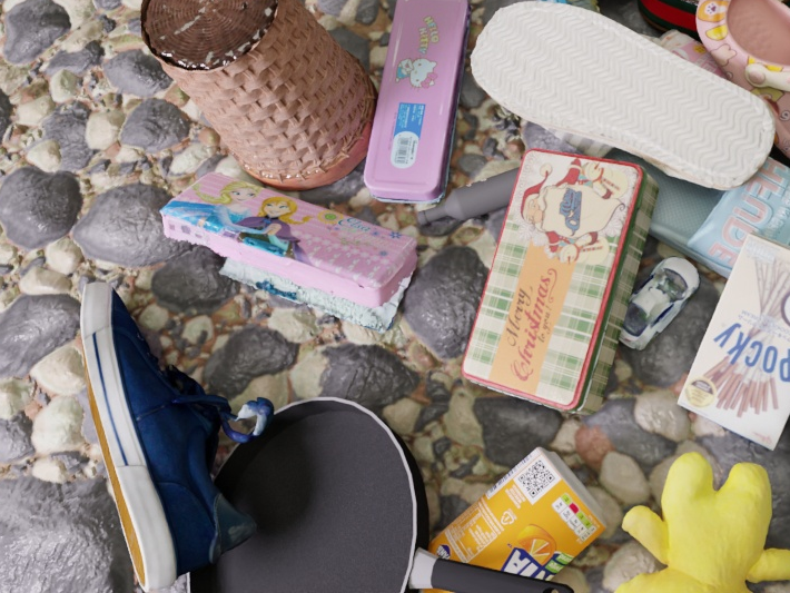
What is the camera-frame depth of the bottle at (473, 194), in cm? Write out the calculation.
Opposite edges: (417, 220), (514, 185)
Real size parallel to the image plane ≈ 9.2 cm
Size in the image = √((514 − 417)² + (220 − 185)²) = 103 px
Focal length ≈ 1020 px
Depth = focal length × real size ÷ size in the image = 1020 × 9.2 ÷ 103 = 91.1 cm
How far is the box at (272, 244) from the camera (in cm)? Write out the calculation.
Opposite edges: (163, 207), (405, 291)
Real size parallel to the image plane ≈ 23.2 cm
Size in the image = √((405 − 163)² + (291 − 207)²) = 256 px
Depth = focal length × real size ÷ size in the image = 1020 × 23.2 ÷ 256 = 92.4 cm
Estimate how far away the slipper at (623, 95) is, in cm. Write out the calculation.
Opposite edges: (479, 32), (773, 145)
Real size parallel to the image plane ≈ 26.3 cm
Size in the image = √((773 − 479)² + (145 − 32)²) = 315 px
Depth = focal length × real size ÷ size in the image = 1020 × 26.3 ÷ 315 = 85.2 cm
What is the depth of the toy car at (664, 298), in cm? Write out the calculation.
Opposite edges: (689, 261), (622, 344)
Real size parallel to the image plane ≈ 8.8 cm
Size in the image = √((689 − 622)² + (344 − 261)²) = 107 px
Depth = focal length × real size ÷ size in the image = 1020 × 8.8 ÷ 107 = 83.9 cm
